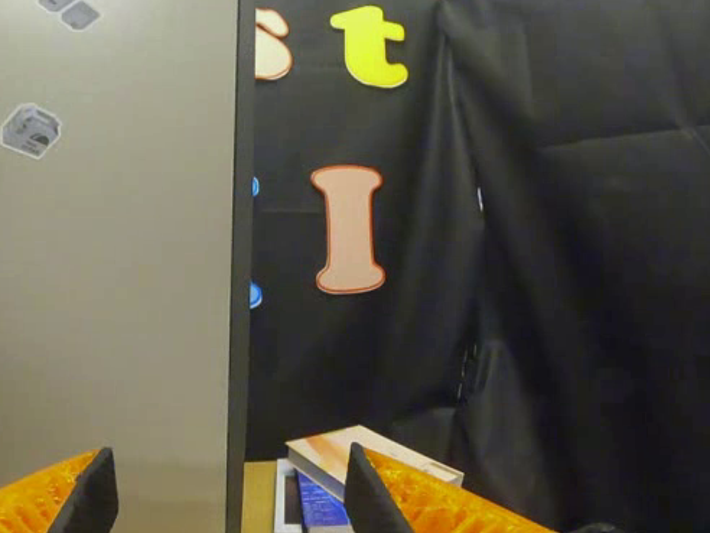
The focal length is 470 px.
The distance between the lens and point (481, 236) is 110.7cm.
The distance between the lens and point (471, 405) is 111.3cm.
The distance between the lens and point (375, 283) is 109.3cm.
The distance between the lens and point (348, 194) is 106.4cm.
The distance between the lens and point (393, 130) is 109.4cm.
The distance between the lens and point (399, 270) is 111.0cm.
